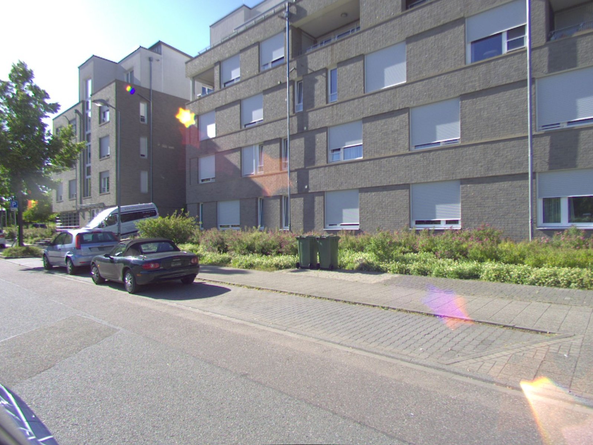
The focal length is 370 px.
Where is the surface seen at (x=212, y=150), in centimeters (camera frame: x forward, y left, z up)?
(2432, 544, 460)

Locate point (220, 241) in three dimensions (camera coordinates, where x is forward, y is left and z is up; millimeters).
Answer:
(15961, 3245, -810)

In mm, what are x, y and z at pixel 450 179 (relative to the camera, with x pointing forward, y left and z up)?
(14059, -5933, 1617)

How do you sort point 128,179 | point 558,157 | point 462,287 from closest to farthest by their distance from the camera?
point 462,287
point 558,157
point 128,179

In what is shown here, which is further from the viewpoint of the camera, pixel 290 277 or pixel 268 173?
pixel 268 173

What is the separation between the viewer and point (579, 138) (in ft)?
36.7

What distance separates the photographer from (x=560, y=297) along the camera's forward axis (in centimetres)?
660

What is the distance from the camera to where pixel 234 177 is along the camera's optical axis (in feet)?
75.0

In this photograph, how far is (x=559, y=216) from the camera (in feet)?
38.6

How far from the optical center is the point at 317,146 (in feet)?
60.2

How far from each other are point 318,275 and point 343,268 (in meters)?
1.78

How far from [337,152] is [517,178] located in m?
7.93

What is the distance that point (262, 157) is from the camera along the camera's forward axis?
71.5ft

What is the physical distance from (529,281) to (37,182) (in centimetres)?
2358

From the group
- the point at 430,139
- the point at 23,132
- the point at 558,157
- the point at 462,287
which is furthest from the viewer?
the point at 23,132

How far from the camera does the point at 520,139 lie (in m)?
12.3

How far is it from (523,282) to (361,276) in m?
3.80

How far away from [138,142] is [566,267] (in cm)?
3079

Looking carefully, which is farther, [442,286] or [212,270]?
[212,270]

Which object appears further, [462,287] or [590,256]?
[590,256]

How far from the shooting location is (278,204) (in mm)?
20203

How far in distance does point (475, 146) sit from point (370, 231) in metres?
5.37

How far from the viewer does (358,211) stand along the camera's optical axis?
16899mm
